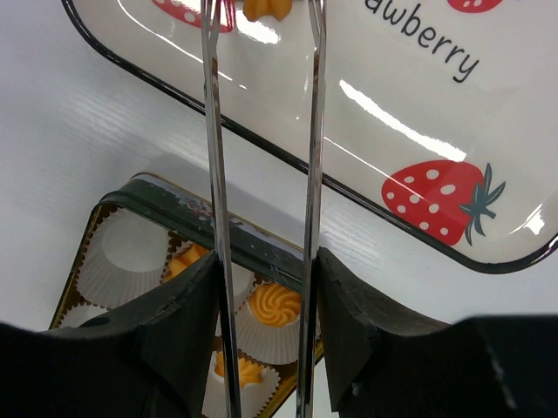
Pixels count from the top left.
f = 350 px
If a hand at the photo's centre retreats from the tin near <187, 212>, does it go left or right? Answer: Right.
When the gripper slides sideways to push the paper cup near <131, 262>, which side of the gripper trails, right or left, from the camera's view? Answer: Right.
